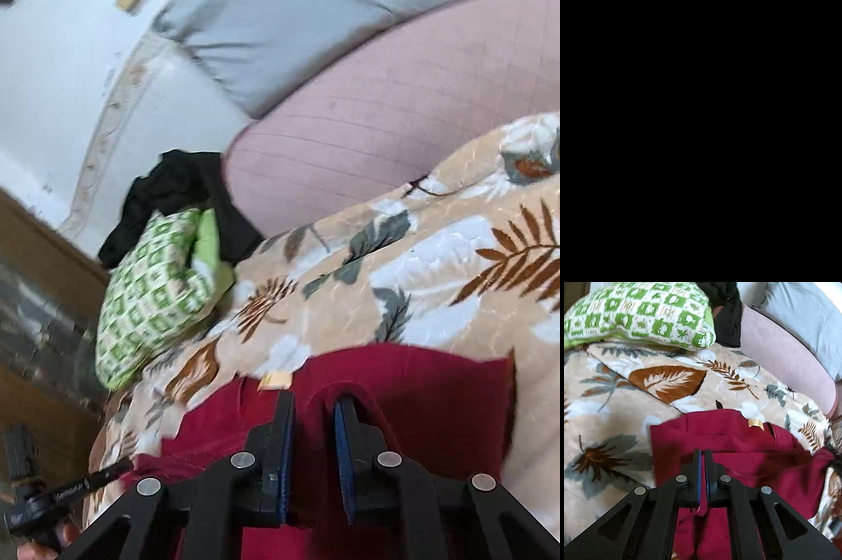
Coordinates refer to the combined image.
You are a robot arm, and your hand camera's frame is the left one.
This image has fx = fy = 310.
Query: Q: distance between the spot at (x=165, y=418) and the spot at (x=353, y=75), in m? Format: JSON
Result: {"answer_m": 0.612}
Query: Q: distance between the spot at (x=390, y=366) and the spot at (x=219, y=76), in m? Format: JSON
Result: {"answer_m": 0.556}
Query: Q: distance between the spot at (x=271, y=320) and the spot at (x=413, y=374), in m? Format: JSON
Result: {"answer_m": 0.208}
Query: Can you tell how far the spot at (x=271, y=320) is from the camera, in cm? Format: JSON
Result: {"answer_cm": 37.7}
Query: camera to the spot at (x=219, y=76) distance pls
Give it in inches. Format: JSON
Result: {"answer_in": 18.8}
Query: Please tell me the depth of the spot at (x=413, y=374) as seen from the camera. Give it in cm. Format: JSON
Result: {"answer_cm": 20.0}
